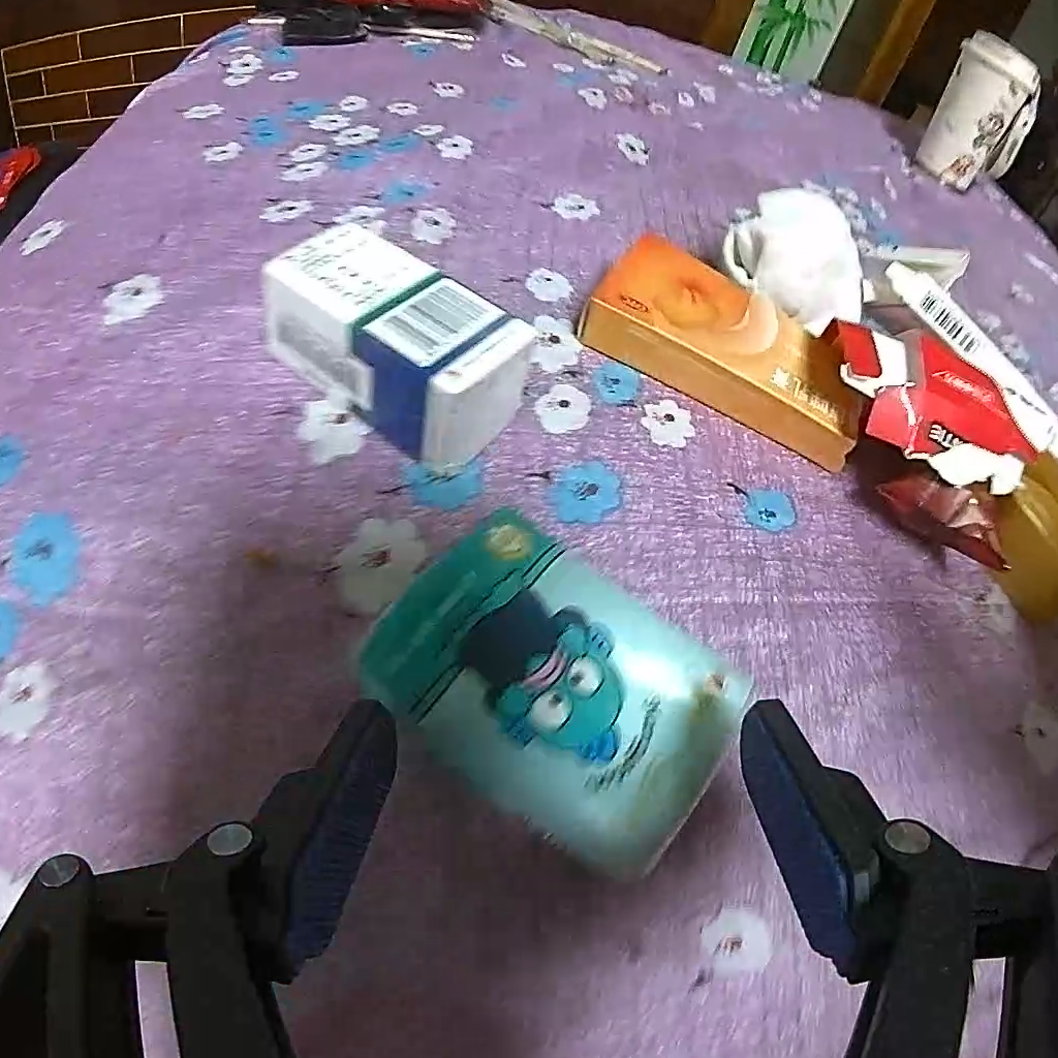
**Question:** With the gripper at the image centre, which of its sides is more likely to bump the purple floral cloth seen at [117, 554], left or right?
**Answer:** Left.

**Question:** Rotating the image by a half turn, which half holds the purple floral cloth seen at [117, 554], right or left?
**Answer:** Right.

